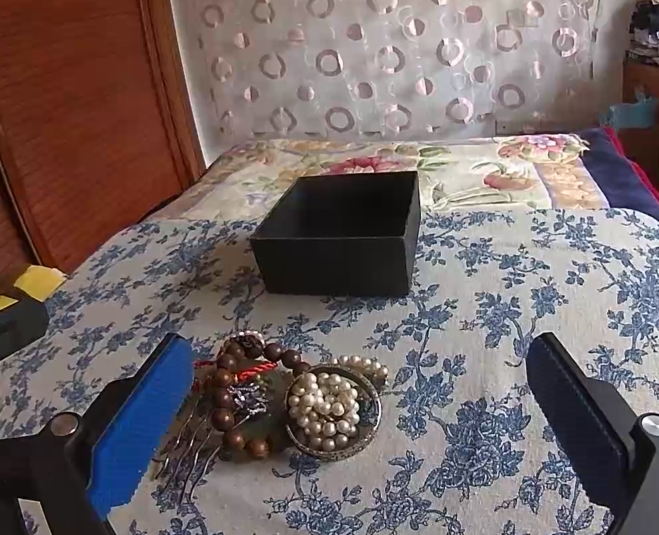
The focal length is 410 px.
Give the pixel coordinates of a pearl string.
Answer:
(327, 408)

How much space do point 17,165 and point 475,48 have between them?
6.552 ft

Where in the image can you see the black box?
(340, 235)

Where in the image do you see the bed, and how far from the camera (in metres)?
(597, 295), 0.275 metres

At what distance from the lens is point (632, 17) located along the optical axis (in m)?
1.387

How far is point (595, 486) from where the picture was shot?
2.48 inches

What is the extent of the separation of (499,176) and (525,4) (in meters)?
1.182

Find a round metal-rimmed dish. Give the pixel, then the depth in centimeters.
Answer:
[363, 442], 22.2 centimeters

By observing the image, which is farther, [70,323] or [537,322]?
[70,323]

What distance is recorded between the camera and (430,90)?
6.385ft

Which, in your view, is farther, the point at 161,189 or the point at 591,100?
the point at 591,100

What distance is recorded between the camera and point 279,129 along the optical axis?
88.90 inches

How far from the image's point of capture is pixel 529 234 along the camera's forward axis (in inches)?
14.24

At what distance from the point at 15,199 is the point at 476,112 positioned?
2045 millimetres

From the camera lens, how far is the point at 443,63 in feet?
6.053

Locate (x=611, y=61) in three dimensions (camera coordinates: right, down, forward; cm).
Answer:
(145.8, -104.0, 156.0)

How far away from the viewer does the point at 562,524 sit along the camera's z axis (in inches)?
5.96

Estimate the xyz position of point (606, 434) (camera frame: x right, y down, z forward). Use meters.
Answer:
(0.054, 0.035, 0.063)

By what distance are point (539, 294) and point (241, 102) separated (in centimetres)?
225.5

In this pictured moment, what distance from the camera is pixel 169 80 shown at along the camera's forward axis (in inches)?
51.49

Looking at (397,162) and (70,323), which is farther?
(397,162)
